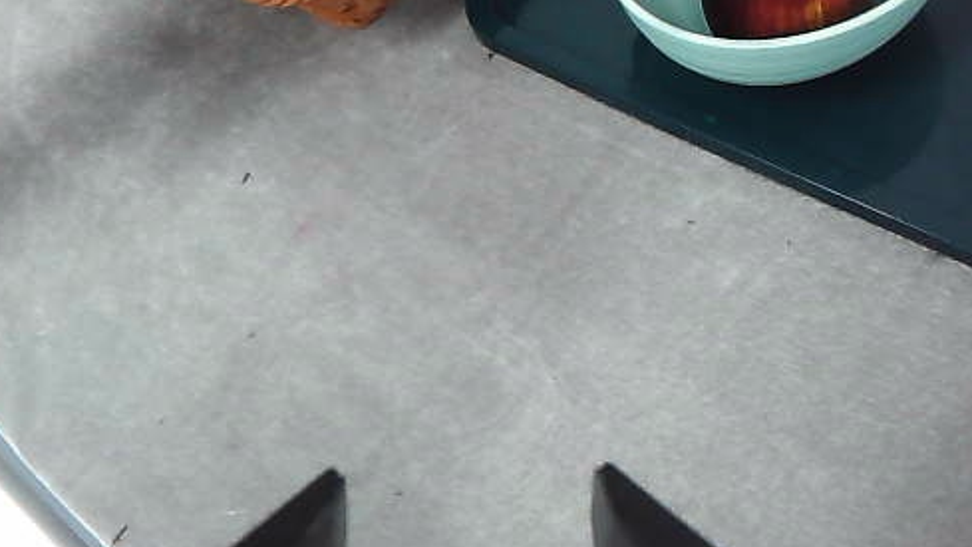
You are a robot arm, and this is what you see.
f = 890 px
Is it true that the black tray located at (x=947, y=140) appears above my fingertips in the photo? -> yes
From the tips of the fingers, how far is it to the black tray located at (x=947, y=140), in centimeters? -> 25 cm
